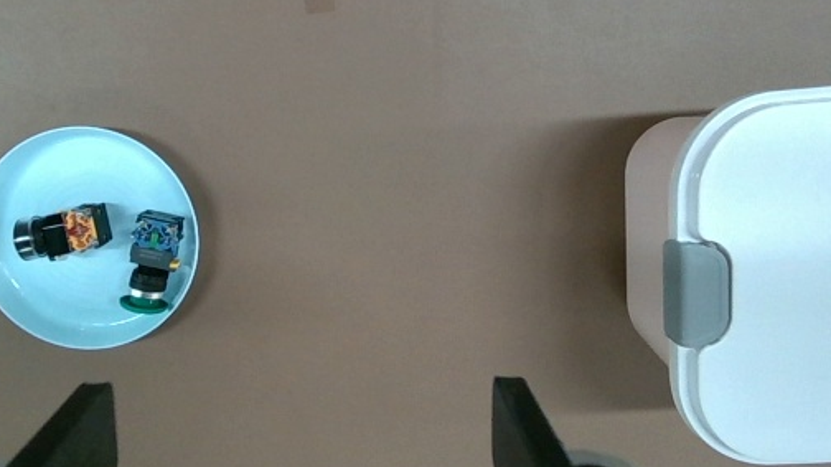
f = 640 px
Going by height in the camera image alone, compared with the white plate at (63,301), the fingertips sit lower.
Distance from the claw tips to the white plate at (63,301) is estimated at 448 millimeters.
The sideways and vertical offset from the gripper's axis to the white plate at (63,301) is 233 millimeters left and 98 millimeters down.
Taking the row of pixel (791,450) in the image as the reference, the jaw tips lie above it.
